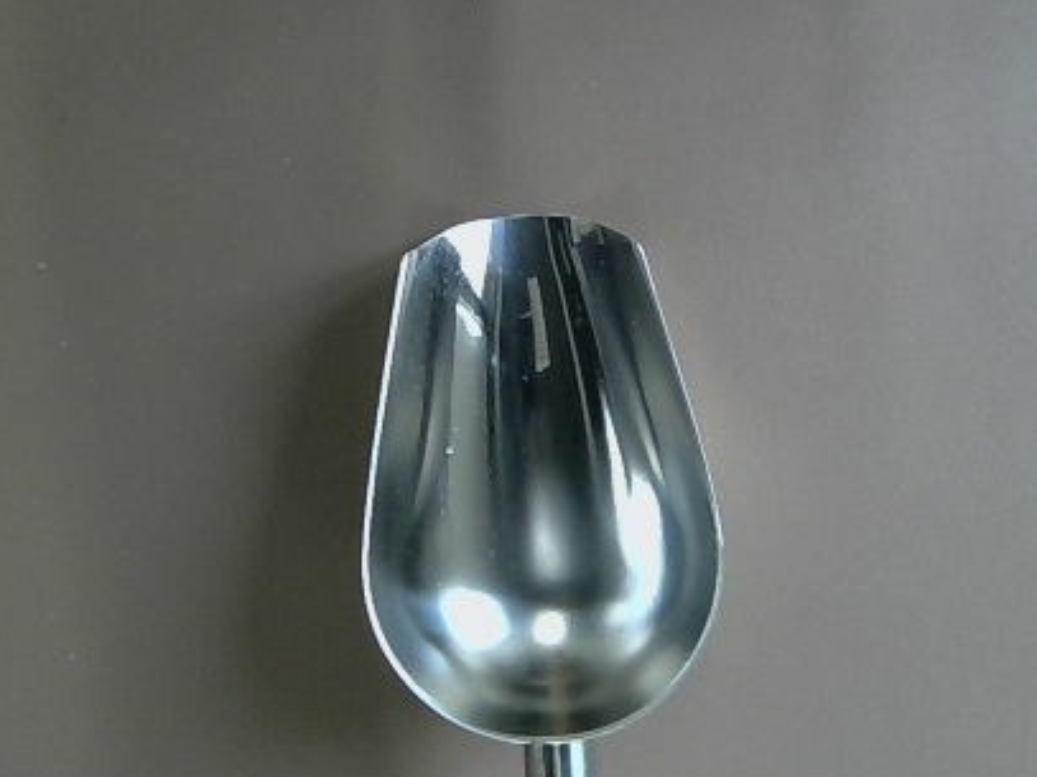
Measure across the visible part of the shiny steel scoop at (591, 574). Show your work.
Actual span: about 9.7 cm
Edge pixels: (363, 574), (719, 574)
Apparent span = 719 - 363 = 356 px
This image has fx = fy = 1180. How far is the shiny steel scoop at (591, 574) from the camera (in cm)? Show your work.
Distance from the camera = focal length * actual span / apparent span = 1180 * 9.7 / 356 = 32.2 cm
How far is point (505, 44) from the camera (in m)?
0.36
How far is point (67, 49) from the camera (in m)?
0.36
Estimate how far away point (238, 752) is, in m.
0.36
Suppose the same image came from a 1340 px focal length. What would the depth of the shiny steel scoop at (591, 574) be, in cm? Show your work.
Distance from the camera = focal length * actual span / apparent span = 1340 * 9.7 / 356 = 36.5 cm
